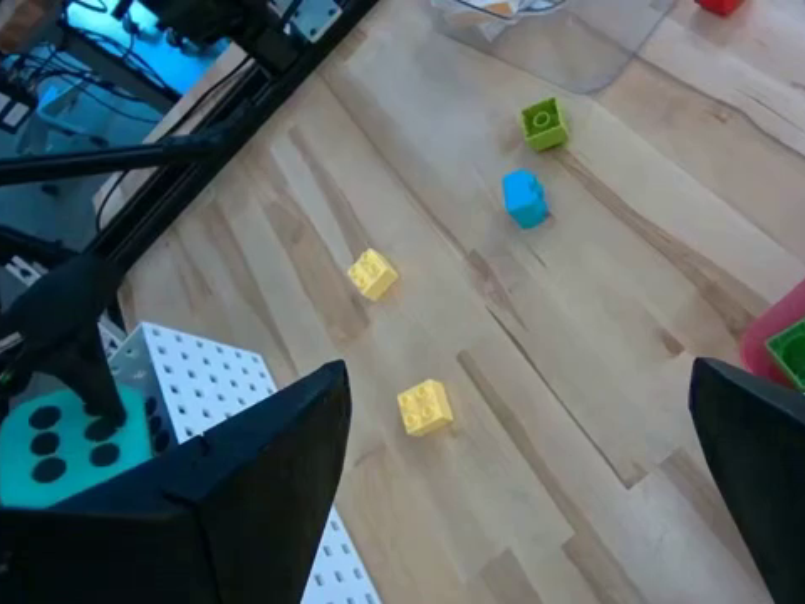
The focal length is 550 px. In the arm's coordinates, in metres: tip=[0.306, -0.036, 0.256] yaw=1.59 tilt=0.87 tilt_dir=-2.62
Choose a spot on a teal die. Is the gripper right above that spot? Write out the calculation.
Teal die: pixel (66, 452)
Going straight down, the gripper lands at: (719, 472)
Offset right in the image ≈ -0.356 m
Offset up in the image ≈ 0.010 m
Image right, in the arm's axes = (cos(yaw), sin(yaw)) = (cos(1.59), sin(1.59)) = (-0.019, 1.000)
Image up, in the arm's axes = (-sin(yaw), cos(yaw)) = (-1.000, -0.019)
Move = offset right × image right + offset up × image up = -0.356 × (-0.019, 1.000) + 0.010 × (-1.000, -0.019) = (-0.003, -0.356) m
Goal = tip + move = (0.306, -0.036) + (-0.003, -0.356) = (0.303, -0.392) m
Distance to move = √((-0.003)² + (-0.356)²) = 0.356 m
Lined up (within 0.02 m)? 0.356 ≥ 0.02, so no
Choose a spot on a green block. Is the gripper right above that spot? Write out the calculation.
Green block: pixel (542, 118)
Going straight down, the gripper lands at: (719, 472)
Offset right in the image ≈ -0.090 m
Offset up in the image ≈ 0.273 m
Image right, in the arm's axes = (cos(yaw), sin(yaw)) = (cos(1.59), sin(1.59)) = (-0.019, 1.000)
Image up, in the arm's axes = (-sin(yaw), cos(yaw)) = (-1.000, -0.019)
Move = offset right × image right + offset up × image up = -0.090 × (-0.019, 1.000) + 0.273 × (-1.000, -0.019) = (-0.271, -0.095) m
Goal = tip + move = (0.306, -0.036) + (-0.271, -0.095) = (0.035, -0.131) m
Distance to move = √((-0.271)² + (-0.095)²) = 0.287 m
Lined up (within 0.02 m)? 0.287 ≥ 0.02, so no
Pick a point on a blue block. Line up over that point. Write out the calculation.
Blue block: pixel (524, 192)
Going straight down, the gripper lands at: (719, 472)
Offset right in the image ≈ -0.103 m
Offset up in the image ≈ 0.201 m
Image right, in the arm's axes = (cos(yaw), sin(yaw)) = (cos(1.59), sin(1.59)) = (-0.019, 1.000)
Image up, in the arm's axes = (-sin(yaw), cos(yaw)) = (-1.000, -0.019)
Move = offset right × image right + offset up × image up = -0.103 × (-0.019, 1.000) + 0.201 × (-1.000, -0.019) = (-0.199, -0.107) m
Goal = tip + move = (0.306, -0.036) + (-0.199, -0.107) = (0.107, -0.143) m
Distance to move = √((-0.199)² + (-0.107)²) = 0.226 m
Lined up already (within 0.02 m)? 0.226 ≥ 0.02, so no
